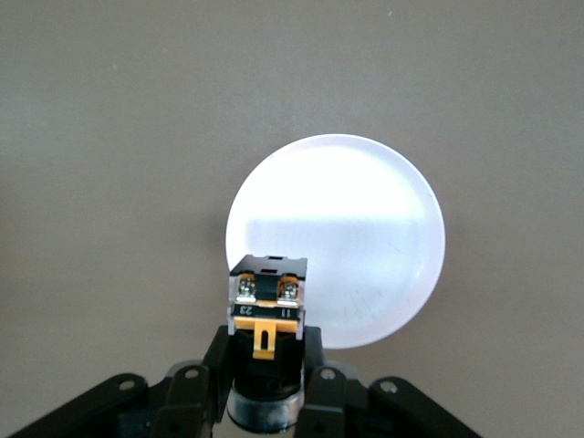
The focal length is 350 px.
Which has the larger distance to the camera, the spot at pixel [429, 80] or the orange switch seen at [268, 309]?
spot at pixel [429, 80]
Which has the larger distance to the camera, the spot at pixel [201, 393] or the spot at pixel [52, 210]?
spot at pixel [52, 210]
Depth reading at the spot at pixel [415, 263], in inches? Just the number.
11.9
